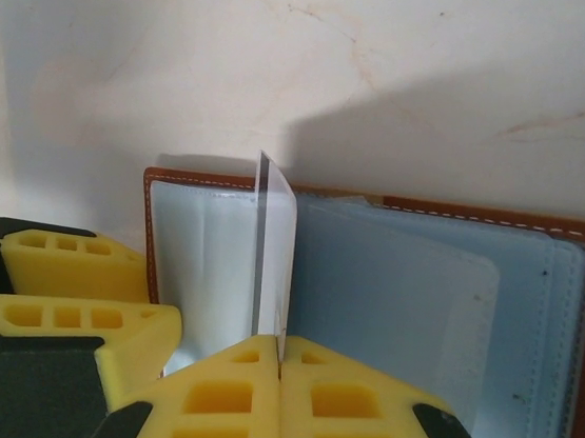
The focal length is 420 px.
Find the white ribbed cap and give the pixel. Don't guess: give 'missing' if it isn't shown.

missing

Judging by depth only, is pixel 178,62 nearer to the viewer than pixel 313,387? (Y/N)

N

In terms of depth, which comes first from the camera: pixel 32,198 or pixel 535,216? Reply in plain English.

The closer one is pixel 535,216.

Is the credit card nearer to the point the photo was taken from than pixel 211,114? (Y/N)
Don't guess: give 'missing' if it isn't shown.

Y

